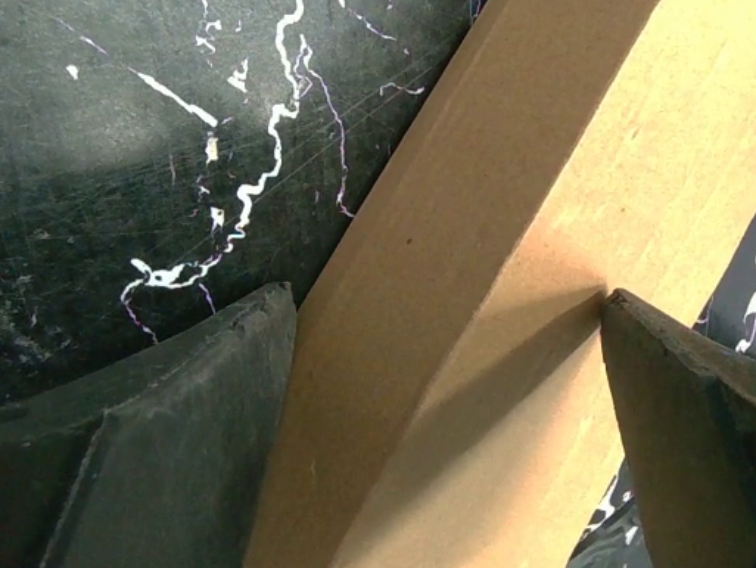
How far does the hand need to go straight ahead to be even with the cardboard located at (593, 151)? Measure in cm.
approx. 1.0 centimetres
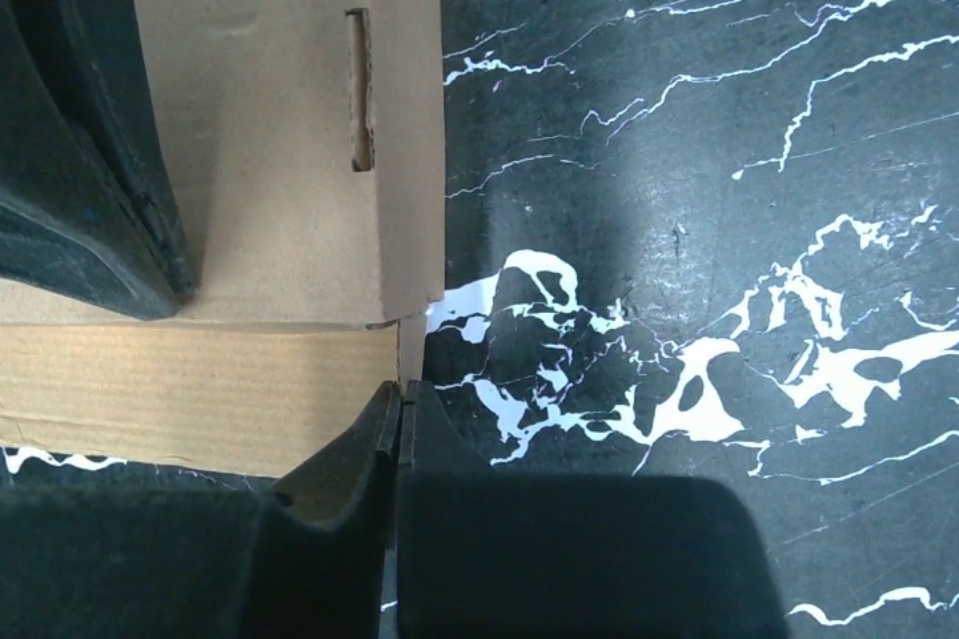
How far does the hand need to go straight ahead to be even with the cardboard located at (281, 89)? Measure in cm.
approx. 2.7 centimetres
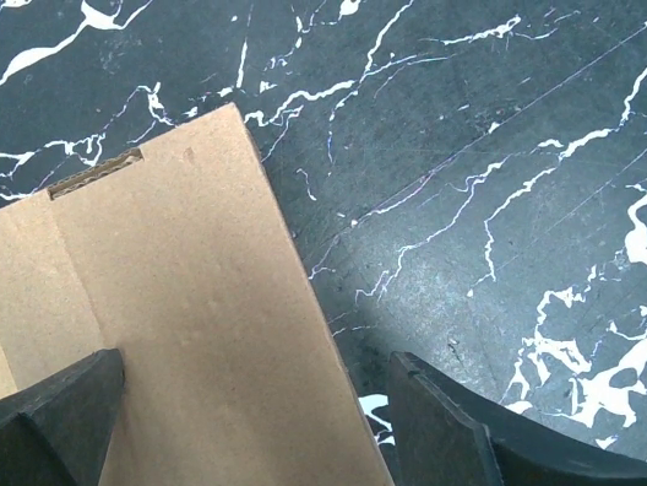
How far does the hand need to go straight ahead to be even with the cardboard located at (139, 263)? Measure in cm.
approx. 2.1 centimetres
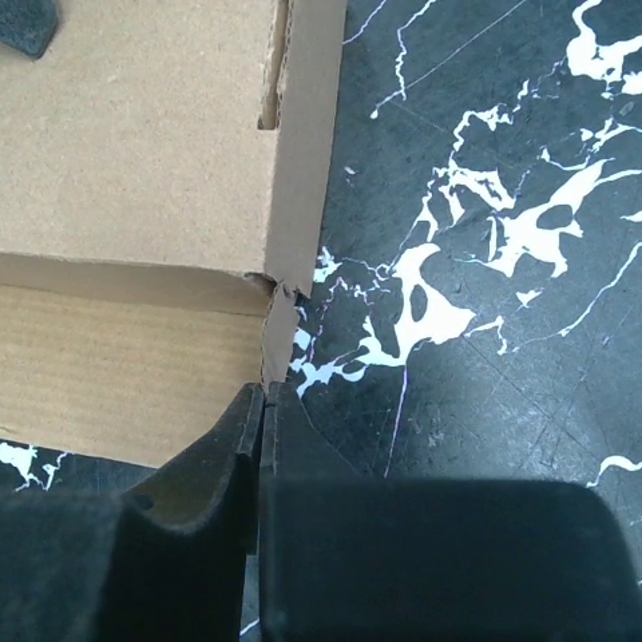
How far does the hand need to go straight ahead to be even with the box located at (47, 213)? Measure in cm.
approx. 2.2 centimetres
